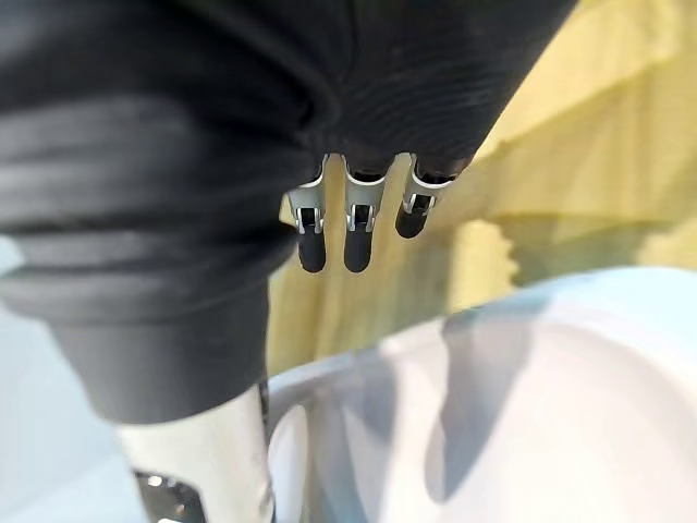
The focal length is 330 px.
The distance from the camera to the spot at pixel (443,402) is 0.11 meters.
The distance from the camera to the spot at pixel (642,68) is 0.08 meters.
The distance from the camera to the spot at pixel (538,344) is 0.09 meters.
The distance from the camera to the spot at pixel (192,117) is 0.04 meters.
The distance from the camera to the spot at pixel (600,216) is 0.09 meters.
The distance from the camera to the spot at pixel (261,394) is 0.07 meters.
